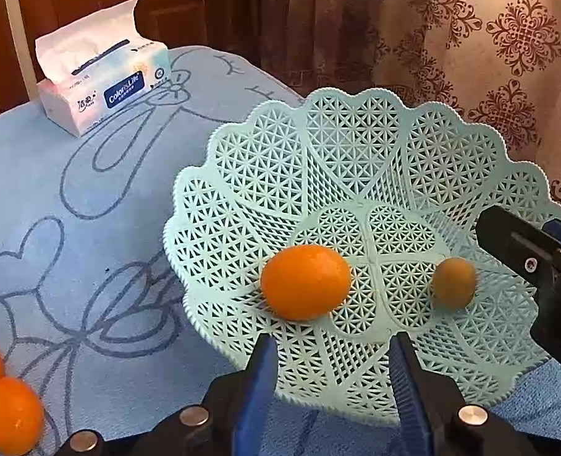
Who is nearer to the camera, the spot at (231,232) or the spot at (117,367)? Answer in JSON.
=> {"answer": "spot at (117,367)"}
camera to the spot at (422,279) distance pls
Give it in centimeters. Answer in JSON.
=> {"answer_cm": 21.0}
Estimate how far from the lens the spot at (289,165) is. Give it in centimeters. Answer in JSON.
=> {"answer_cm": 24.9}
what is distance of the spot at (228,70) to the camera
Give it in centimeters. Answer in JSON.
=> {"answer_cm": 40.3}
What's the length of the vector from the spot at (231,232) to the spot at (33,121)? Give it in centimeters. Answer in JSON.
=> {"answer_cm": 32.0}
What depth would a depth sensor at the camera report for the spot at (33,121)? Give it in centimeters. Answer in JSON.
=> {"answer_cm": 35.4}
